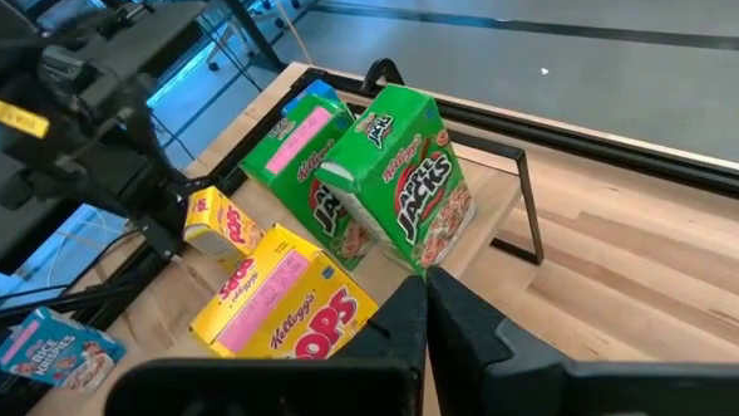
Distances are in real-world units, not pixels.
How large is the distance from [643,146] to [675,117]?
130.8 centimetres

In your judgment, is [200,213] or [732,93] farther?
[732,93]

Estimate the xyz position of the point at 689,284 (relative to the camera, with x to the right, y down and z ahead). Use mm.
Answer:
(296, 71, 361)

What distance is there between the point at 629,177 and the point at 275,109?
62.7cm

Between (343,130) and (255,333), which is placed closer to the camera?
(255,333)

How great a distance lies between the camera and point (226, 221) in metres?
0.546

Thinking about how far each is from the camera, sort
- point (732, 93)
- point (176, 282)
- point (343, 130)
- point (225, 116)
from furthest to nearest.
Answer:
1. point (225, 116)
2. point (732, 93)
3. point (176, 282)
4. point (343, 130)

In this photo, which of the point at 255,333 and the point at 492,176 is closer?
the point at 255,333

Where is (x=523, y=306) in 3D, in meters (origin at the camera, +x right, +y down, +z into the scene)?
(0.161, 0.102, 0.415)

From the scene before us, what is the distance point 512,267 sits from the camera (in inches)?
17.49

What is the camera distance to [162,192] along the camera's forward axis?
25.93 inches

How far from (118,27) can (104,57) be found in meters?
0.160

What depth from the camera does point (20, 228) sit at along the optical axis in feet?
2.868

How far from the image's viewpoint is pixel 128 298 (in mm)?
680

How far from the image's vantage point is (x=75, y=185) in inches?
16.95

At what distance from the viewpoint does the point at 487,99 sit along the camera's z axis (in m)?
1.894

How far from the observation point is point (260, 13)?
342.6 cm

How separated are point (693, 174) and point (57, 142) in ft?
2.063

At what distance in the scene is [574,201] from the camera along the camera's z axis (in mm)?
458

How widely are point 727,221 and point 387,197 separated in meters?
0.362

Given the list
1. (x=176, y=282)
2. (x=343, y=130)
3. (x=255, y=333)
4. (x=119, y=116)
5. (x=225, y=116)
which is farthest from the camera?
(x=225, y=116)

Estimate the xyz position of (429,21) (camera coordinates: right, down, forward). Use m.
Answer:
(0.377, -1.152, 2.523)

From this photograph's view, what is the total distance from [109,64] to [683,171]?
116.0 centimetres
